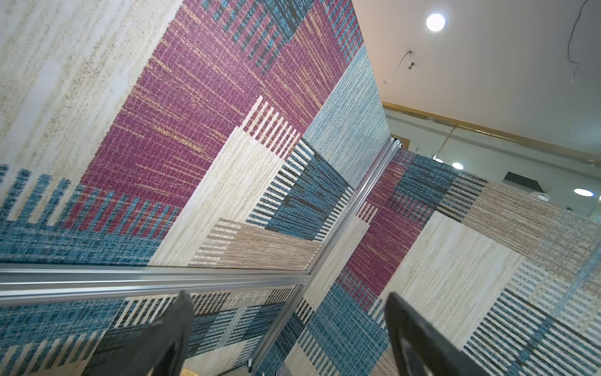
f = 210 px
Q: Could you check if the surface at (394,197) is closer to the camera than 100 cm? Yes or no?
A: Yes
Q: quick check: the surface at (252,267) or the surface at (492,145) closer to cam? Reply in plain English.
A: The surface at (252,267) is closest.
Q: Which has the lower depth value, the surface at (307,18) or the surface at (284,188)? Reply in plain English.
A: I'd say the surface at (307,18).
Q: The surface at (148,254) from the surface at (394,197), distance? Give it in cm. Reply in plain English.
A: Approximately 68.9 cm.
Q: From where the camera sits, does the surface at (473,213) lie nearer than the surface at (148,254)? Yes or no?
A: No
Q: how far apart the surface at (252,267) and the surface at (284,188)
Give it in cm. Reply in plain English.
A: I get 23.2 cm.
